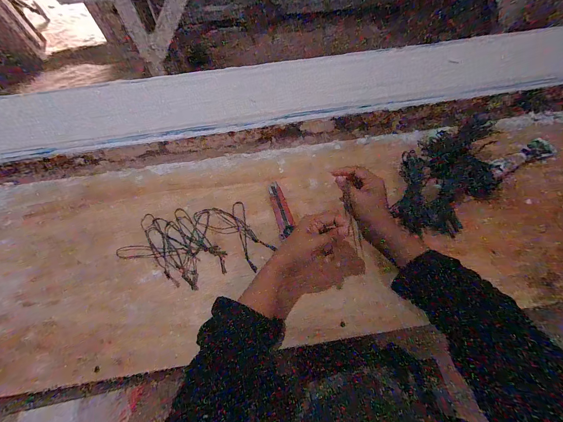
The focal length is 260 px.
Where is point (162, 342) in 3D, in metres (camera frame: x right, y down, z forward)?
(-0.172, 0.190, 0.370)

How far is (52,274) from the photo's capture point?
0.418 m

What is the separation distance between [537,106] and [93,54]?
8.346ft

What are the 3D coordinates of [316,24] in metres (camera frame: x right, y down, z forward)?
(0.162, -0.876, 1.203)

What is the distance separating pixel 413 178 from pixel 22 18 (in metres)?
2.695

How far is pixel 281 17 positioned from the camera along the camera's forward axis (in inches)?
46.24

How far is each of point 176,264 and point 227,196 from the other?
0.496 ft

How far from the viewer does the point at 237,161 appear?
52.7 cm

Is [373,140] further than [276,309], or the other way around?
[373,140]

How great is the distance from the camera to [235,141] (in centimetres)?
53.0

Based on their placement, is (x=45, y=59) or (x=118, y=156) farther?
(x=45, y=59)

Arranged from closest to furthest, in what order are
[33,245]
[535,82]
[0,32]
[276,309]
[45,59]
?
[276,309]
[33,245]
[535,82]
[0,32]
[45,59]

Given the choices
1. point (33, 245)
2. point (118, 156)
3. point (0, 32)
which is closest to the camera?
point (33, 245)

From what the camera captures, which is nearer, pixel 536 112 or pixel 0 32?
pixel 536 112

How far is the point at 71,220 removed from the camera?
470 mm

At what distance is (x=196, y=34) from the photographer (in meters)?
1.191

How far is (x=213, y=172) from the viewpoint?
1.692 ft

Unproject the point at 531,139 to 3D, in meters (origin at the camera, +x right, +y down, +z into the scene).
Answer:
(0.518, -0.149, 0.532)

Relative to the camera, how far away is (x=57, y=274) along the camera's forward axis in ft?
1.376

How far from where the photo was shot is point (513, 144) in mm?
530

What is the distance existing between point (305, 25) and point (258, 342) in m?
1.352

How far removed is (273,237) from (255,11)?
1175 millimetres

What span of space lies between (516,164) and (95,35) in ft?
9.515
